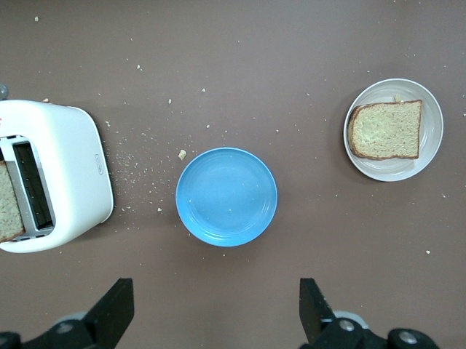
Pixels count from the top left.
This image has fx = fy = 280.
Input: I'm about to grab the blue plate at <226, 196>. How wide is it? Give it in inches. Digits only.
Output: 7.9
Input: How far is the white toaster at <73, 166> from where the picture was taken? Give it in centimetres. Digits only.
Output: 42.9
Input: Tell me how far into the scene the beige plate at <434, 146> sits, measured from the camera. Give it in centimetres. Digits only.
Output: 55.1
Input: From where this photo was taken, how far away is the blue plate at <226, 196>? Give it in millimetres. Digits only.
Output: 570
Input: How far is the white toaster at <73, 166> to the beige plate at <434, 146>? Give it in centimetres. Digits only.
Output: 65.3
